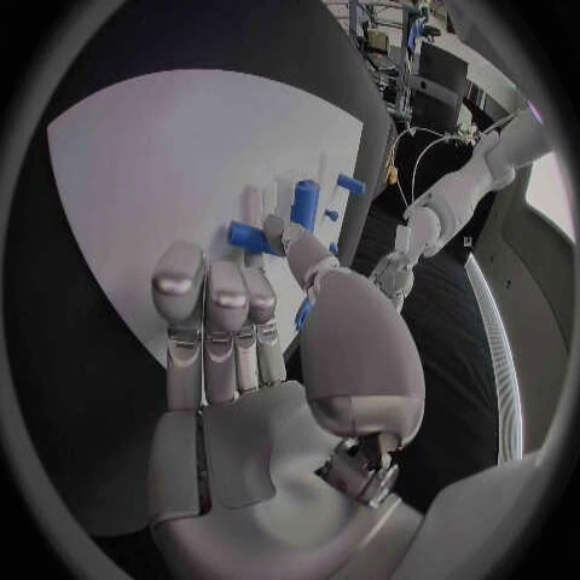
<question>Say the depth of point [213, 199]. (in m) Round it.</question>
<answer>around 0.10 metres</answer>
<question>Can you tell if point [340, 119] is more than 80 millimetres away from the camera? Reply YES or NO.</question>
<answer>YES</answer>
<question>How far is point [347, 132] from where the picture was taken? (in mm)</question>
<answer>around 198 millimetres</answer>
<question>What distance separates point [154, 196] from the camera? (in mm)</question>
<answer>around 64 millimetres</answer>
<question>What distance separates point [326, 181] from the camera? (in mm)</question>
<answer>around 207 millimetres</answer>
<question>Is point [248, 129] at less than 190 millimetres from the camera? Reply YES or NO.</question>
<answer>YES</answer>
